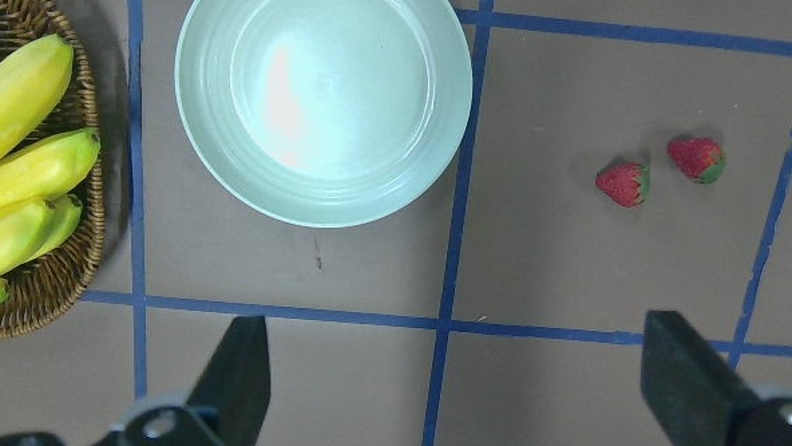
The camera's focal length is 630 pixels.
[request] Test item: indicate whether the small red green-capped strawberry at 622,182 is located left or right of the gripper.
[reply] right
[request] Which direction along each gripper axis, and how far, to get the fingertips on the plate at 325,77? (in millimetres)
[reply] left by 76 mm / up by 48 mm / forward by 291 mm
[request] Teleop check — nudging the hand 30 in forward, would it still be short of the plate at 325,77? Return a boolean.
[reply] false
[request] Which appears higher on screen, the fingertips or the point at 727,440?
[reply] the fingertips
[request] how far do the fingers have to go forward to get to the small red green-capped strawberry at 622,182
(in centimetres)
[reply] 28.5 cm
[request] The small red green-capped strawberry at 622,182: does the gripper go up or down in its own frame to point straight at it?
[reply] down
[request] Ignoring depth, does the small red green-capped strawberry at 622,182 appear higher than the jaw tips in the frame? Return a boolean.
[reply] true
